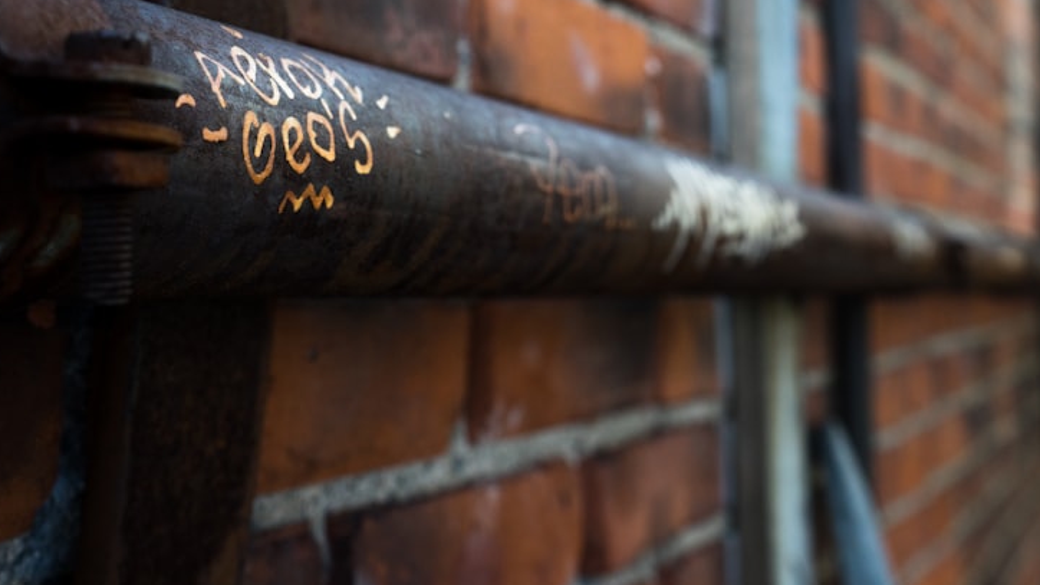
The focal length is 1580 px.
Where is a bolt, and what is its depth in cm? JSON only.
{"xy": [109, 203], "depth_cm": 40.8}
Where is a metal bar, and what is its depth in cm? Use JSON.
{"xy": [846, 168], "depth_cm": 140.3}
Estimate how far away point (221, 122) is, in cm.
45.5
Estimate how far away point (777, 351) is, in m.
1.191
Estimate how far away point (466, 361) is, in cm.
78.8
